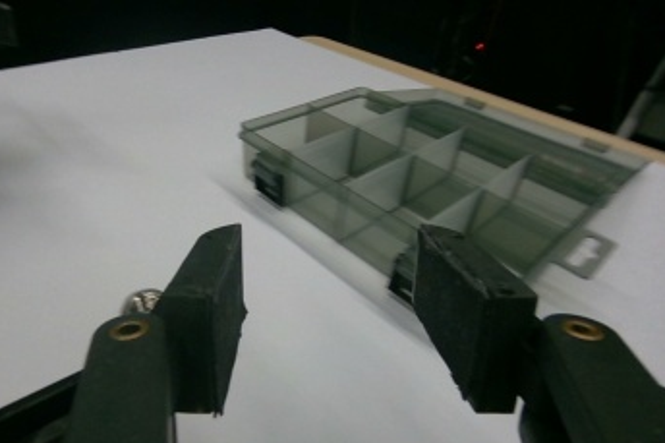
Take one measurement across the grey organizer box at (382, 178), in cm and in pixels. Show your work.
True size: about 19.7 cm
Edge pixels: (242, 129), (565, 242)
Size in pixels = sqrt((565 - 242)^2 + (242 - 129)^2) = 342 px
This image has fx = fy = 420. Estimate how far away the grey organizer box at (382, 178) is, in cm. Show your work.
Depth = focal length * true size / size in pixels = 420 * 19.7 / 342 = 24.2 cm
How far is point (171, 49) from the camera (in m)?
0.539
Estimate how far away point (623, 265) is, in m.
0.255
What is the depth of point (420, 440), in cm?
16.6
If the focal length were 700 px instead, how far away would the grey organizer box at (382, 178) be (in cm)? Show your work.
Depth = focal length * true size / size in pixels = 700 * 19.7 / 342 = 40.3 cm
